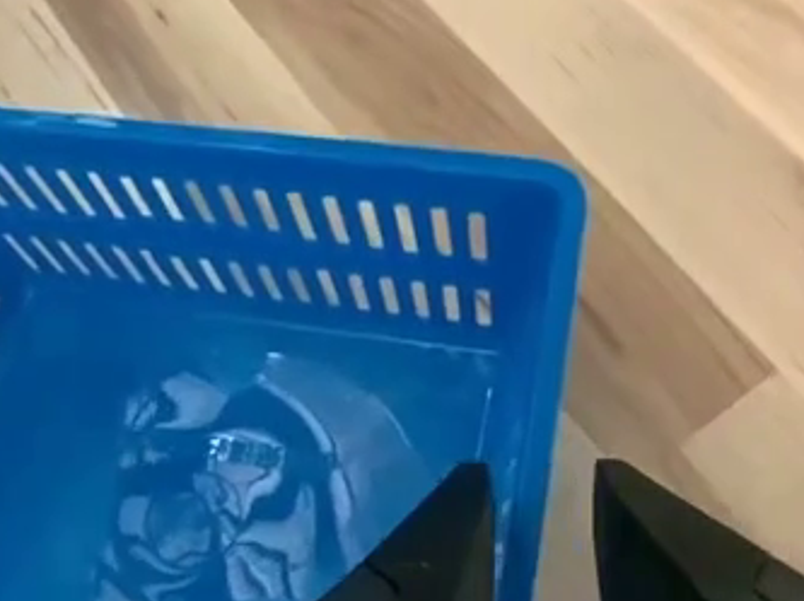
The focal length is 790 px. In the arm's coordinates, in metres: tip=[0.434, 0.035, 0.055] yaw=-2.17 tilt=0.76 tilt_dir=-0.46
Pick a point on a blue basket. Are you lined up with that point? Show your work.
Blue basket: at (146, 382)
Where the gripper would land, going straight down: (552, 495)
Error right in the image ~ -0.093 m
Error up in the image ~ 0.038 m
Image right, in the arm's axes = (cos(yaw), sin(yaw)) = (cos(-2.17), sin(-2.17)) = (-0.564, -0.826)
Image up, in the arm's axes = (-sin(yaw), cos(yaw)) = (0.826, -0.564)
Move = error right * image right + error up * image up = -0.093 * (-0.564, -0.826) + 0.038 * (0.826, -0.564) = (0.084, 0.055) m
Goal = tip + move = (0.434, 0.035) + (0.084, 0.055) = (0.518, 0.090) m
Length of the move = sqrt(0.084**2 + 0.055**2) = 0.100 m
Lined up (within 0.02 m)? 0.100 >= 0.02, so no
